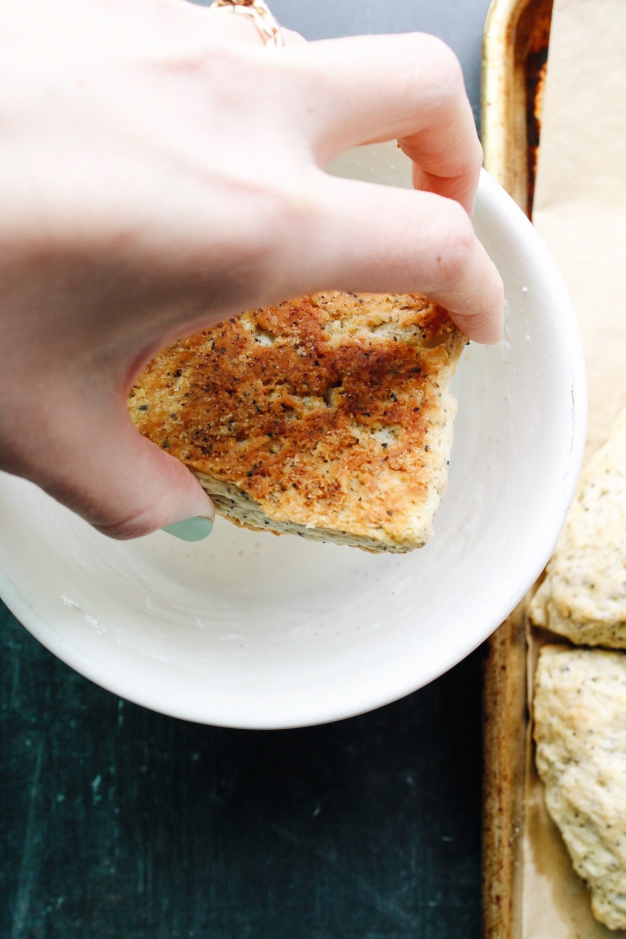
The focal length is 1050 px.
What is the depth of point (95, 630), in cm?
28.1
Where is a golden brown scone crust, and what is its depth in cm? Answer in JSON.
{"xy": [314, 414], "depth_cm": 24.6}
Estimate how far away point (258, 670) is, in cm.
28.8
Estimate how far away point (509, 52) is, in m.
0.325
